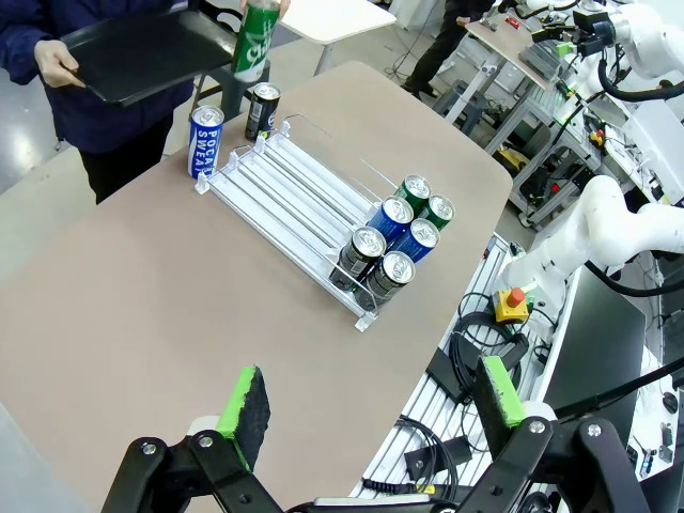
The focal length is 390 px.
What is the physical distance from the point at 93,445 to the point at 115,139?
65.9 centimetres

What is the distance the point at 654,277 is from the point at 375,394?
380.3 centimetres

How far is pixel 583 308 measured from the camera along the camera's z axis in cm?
97.9

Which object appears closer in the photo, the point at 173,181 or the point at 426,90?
the point at 173,181

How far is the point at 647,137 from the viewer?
1.80 m

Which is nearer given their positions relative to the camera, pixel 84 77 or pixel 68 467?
pixel 68 467

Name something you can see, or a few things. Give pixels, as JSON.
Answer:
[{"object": "green can", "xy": [255, 42]}]

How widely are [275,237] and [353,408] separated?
0.30m

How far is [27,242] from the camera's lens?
125.3cm

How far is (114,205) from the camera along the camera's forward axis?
0.57m

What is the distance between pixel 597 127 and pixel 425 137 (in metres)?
1.69

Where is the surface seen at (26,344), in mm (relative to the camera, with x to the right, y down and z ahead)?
(-451, 119, 413)

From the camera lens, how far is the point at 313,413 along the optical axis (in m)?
0.53

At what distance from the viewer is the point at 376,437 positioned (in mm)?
541

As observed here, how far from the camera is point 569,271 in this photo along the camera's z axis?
0.86m

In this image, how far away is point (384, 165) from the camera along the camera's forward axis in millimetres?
843

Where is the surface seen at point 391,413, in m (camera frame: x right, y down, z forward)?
(0.078, 0.236, 0.569)

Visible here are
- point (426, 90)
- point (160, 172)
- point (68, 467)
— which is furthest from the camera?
point (426, 90)
